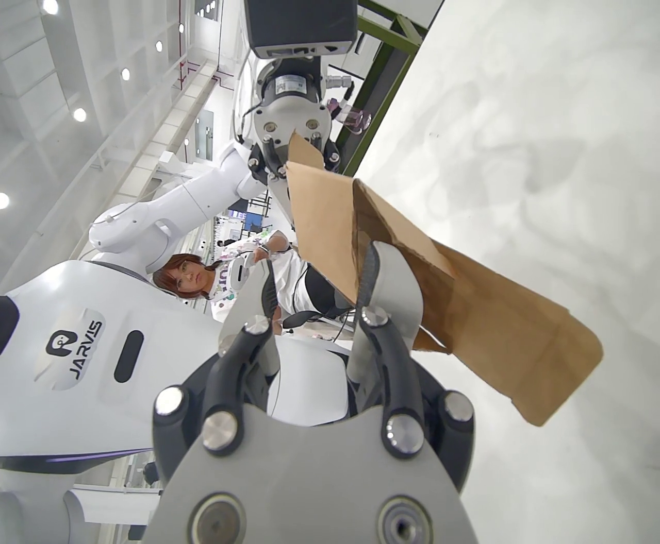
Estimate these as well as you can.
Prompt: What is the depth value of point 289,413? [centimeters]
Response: 47.2

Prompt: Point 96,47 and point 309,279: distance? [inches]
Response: 234.2

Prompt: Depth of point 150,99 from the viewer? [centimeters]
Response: 528.9

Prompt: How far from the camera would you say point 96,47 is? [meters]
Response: 3.683

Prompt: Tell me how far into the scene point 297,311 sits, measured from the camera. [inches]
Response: 40.8

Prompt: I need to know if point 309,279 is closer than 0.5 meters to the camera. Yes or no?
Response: No

